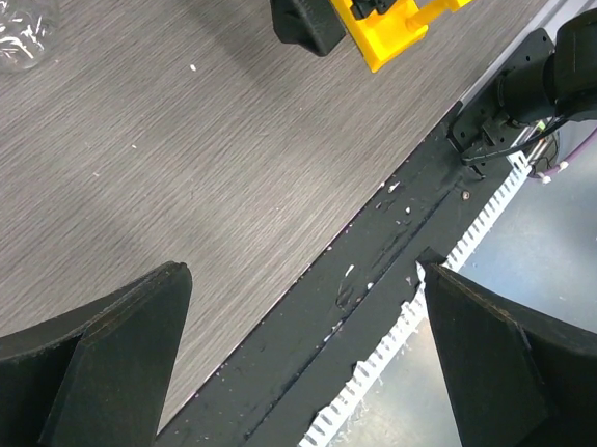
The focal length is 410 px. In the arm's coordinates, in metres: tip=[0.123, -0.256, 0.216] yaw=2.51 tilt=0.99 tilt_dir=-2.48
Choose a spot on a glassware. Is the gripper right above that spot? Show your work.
Glassware: pixel (20, 8)
Where the gripper would land: (212, 254)
Error right in the image ~ -0.126 m
Error up in the image ~ 0.150 m
Image right, in the arm's axes = (cos(yaw), sin(yaw)) = (cos(2.51), sin(2.51)) = (-0.807, 0.590)
Image up, in the arm's axes = (-sin(yaw), cos(yaw)) = (-0.590, -0.807)
Move = error right * image right + error up * image up = -0.126 * (-0.807, 0.590) + 0.150 * (-0.590, -0.807) = (0.013, -0.195) m
Goal = tip + move = (0.123, -0.256) + (0.013, -0.195) = (0.136, -0.451) m
Length of the move = sqrt(0.013**2 + (-0.195)**2) = 0.195 m
Lined up (within 0.02 m)? 0.195 >= 0.02, so no
